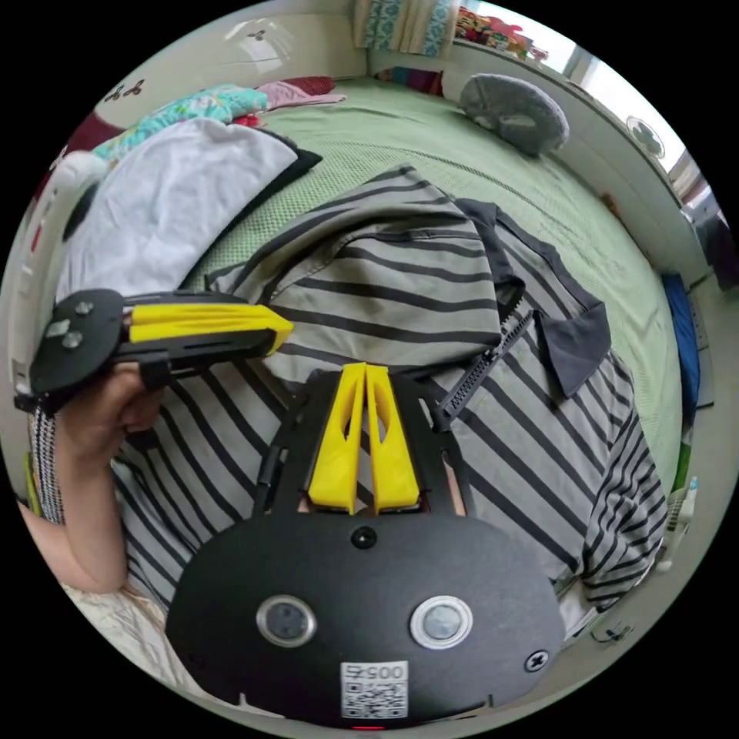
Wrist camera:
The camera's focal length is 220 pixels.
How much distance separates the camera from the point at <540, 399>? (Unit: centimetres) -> Roughly 18.3 centimetres from the viewpoint.
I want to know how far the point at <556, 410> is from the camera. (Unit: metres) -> The camera is 0.181 metres from the point at <556, 410>.
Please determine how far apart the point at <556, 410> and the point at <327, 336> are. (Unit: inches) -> About 9.9 inches apart.
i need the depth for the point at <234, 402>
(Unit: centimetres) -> 18.3 centimetres.
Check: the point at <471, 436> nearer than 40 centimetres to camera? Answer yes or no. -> Yes
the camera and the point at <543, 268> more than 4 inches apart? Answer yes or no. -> Yes
